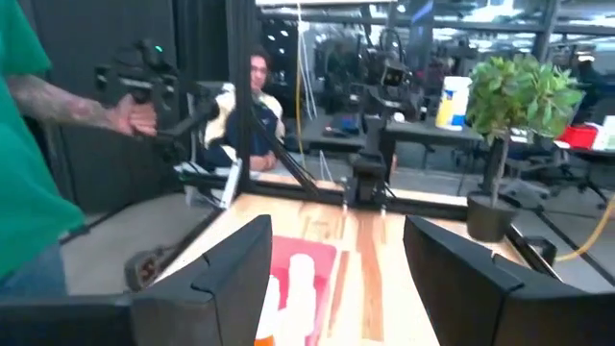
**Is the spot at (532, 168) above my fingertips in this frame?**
yes

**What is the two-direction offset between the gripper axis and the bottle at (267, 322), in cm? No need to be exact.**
left: 7 cm and down: 26 cm

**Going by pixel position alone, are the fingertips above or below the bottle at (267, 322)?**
above

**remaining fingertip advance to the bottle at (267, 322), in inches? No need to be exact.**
about 8 in

